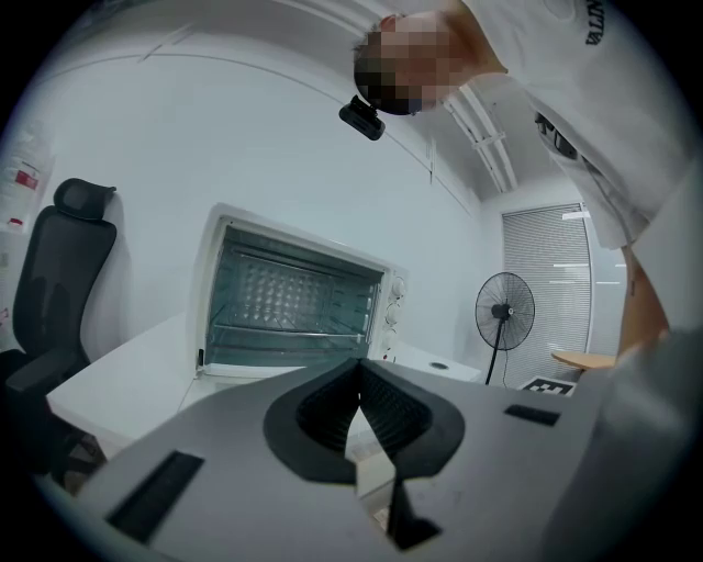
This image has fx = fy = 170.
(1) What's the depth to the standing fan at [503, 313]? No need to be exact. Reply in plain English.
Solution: I'd say 126 centimetres.
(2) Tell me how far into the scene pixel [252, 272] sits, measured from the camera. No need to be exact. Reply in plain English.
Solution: Close to 42 centimetres.
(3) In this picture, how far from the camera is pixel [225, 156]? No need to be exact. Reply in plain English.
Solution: It's about 51 centimetres away.
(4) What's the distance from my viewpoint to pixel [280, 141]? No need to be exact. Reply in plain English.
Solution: Pixel [280, 141] sits about 62 centimetres away.
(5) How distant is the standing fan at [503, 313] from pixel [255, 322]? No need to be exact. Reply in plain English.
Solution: I get 193 centimetres.
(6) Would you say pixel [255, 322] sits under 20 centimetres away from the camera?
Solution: no
